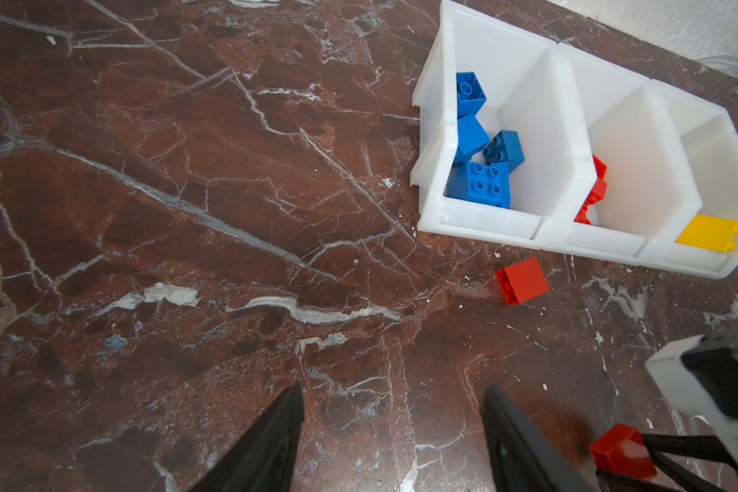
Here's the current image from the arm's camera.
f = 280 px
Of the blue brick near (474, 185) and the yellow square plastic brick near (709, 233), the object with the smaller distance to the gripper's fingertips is the blue brick.
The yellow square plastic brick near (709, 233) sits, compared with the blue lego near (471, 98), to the right in the photo.
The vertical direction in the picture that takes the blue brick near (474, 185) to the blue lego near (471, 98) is up.
